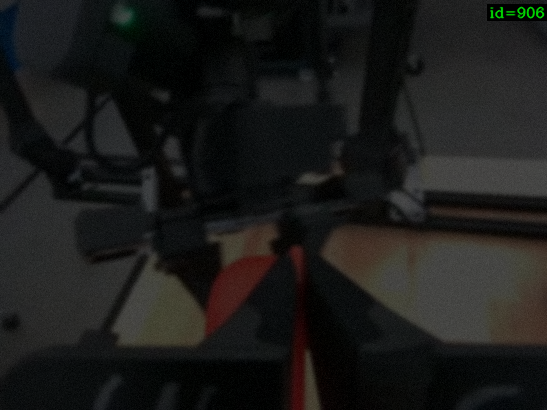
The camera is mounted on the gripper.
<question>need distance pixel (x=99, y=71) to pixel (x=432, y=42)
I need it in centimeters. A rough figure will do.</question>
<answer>Estimated: 318 cm.</answer>
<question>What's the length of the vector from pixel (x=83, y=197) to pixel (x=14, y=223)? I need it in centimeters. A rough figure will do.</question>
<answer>Around 164 cm, point to point.</answer>
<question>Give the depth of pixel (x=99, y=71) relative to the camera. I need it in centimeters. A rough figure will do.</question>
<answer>I'd say 16 cm.</answer>
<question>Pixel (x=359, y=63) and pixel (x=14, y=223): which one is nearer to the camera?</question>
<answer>Pixel (x=14, y=223), I think.</answer>
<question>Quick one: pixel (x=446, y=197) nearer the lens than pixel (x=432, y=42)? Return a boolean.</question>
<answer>true</answer>
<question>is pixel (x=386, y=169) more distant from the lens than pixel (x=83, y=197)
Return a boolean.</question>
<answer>false</answer>
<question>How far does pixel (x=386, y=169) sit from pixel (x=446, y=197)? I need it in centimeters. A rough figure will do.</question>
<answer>Best guess: 16 cm.</answer>
